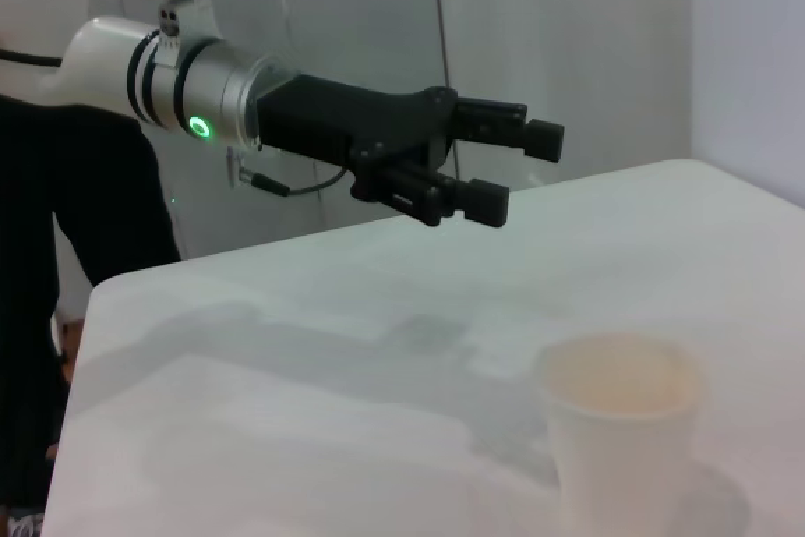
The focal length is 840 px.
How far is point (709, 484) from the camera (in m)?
0.433
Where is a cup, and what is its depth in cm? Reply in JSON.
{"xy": [621, 394], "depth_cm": 40.8}
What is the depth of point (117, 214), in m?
1.338
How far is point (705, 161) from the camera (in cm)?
84.6
